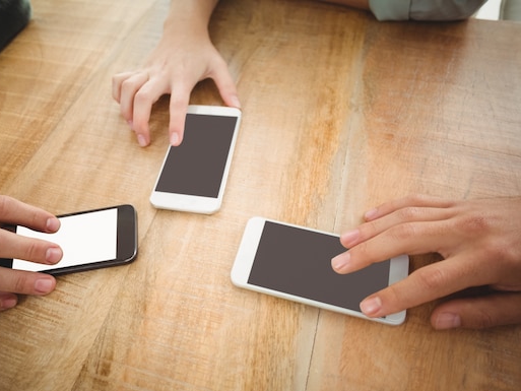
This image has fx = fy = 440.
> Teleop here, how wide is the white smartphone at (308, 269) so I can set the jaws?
55 millimetres
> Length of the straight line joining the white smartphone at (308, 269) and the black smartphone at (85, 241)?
177 millimetres
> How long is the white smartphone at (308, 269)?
132 millimetres
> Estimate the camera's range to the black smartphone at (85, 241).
352 millimetres
